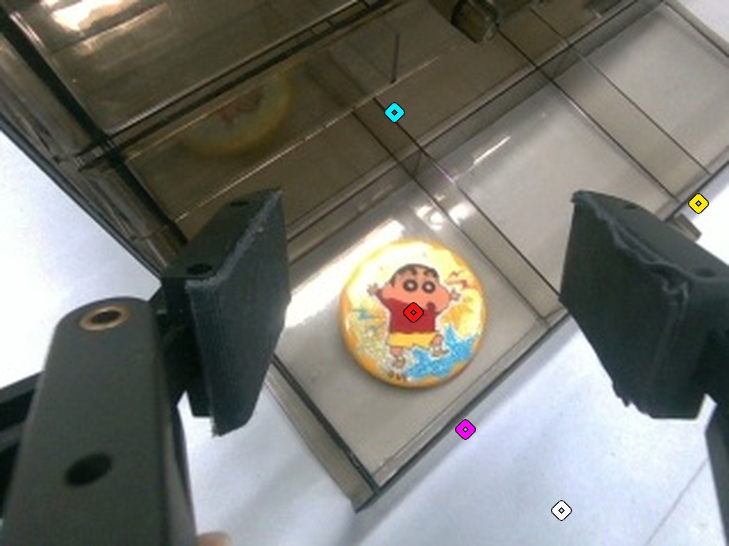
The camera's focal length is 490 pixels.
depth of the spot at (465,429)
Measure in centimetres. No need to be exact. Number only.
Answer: 14
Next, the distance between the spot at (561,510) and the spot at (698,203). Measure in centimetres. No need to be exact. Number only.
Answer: 12
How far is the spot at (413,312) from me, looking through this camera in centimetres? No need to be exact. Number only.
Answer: 14
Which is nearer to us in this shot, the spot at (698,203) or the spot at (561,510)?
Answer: spot at (561,510)
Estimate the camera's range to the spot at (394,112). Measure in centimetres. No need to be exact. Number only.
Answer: 17
